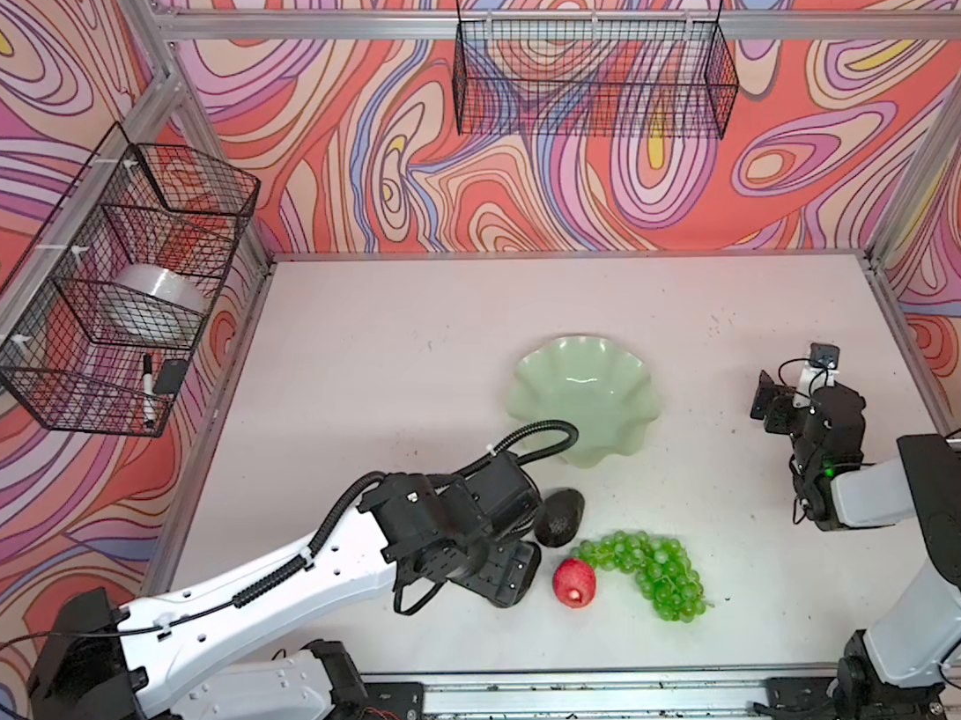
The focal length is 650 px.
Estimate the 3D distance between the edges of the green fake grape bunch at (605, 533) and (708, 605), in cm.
15.3
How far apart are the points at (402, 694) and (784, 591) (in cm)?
50.0
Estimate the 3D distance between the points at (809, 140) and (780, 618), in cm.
75.7
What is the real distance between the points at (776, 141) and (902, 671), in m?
0.803
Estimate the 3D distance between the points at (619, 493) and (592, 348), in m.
0.230
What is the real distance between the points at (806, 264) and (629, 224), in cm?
36.3
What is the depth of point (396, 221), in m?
1.213
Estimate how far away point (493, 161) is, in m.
1.121
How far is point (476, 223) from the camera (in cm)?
122.7
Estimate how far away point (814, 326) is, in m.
1.142
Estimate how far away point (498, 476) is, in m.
0.592
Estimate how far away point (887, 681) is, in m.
0.637
